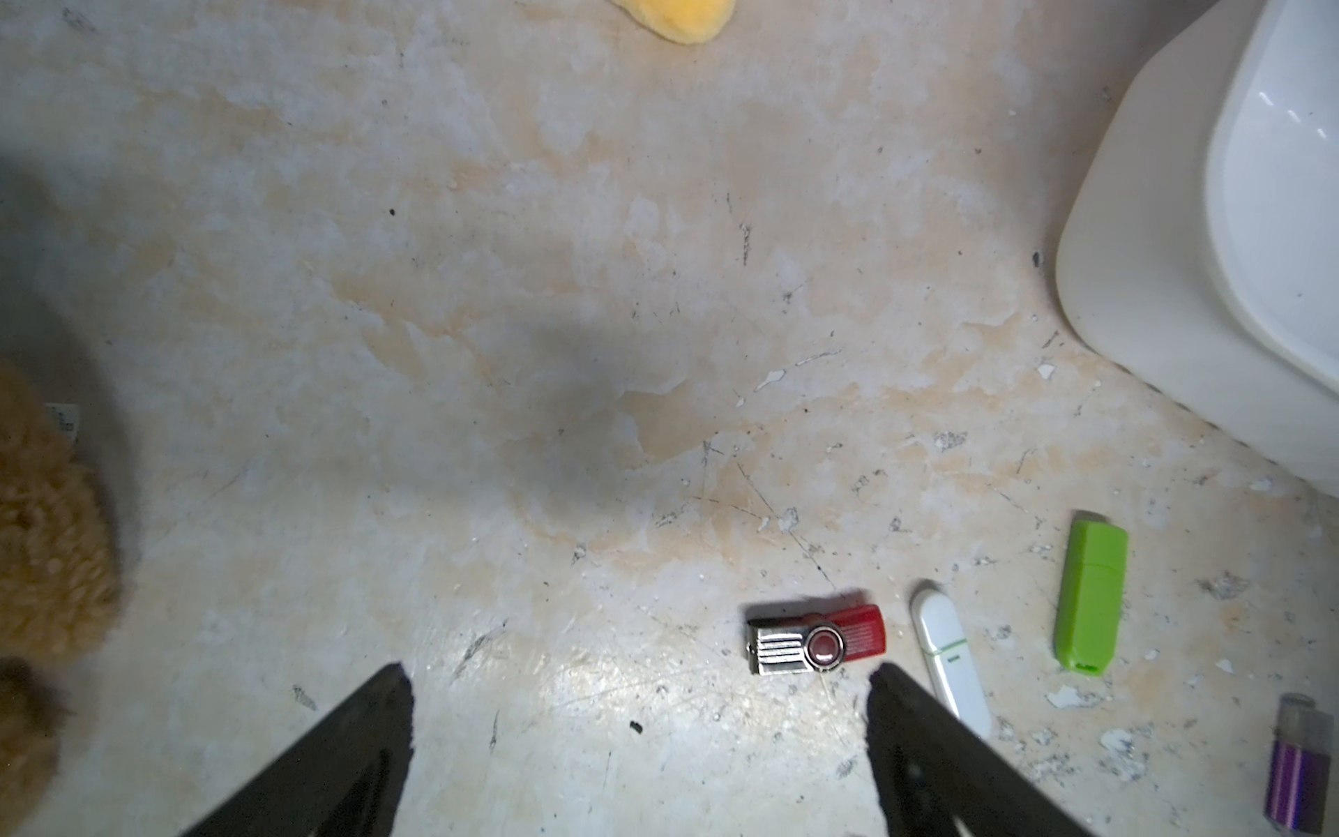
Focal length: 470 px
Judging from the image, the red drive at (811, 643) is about 2.2 inches long.
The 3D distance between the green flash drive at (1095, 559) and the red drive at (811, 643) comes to 4.9 inches.
